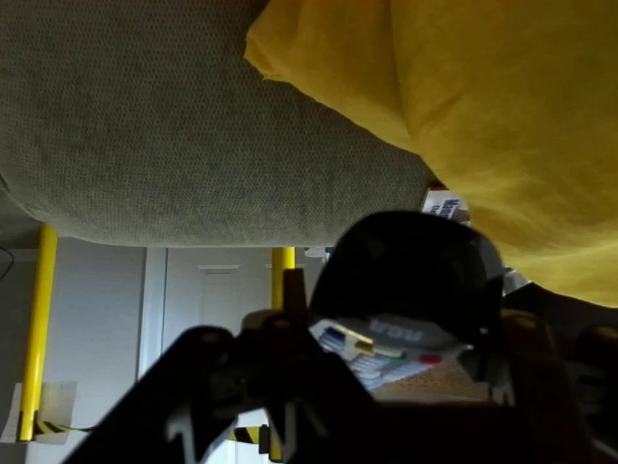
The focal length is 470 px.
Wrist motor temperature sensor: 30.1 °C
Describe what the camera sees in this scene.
Grey-brown padded fabric and a loose piece of yellow cloth fill the upper part of the view. Below them, dark gripper parts surround a dark object in the foreground. Yellow poles, a pale wall and a white door are visible in the background.
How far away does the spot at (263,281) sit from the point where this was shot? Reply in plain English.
It's roughly 220.7 centimetres from the lens.
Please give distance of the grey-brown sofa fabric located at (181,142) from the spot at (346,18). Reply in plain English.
Straight line: 14.8 centimetres.
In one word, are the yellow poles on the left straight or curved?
Straight
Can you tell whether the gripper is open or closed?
No, the gripper is too dark and blurry to tell for sure whether it is open or closed.
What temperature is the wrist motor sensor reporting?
The wrist motor sensor reports 30.1 °C.
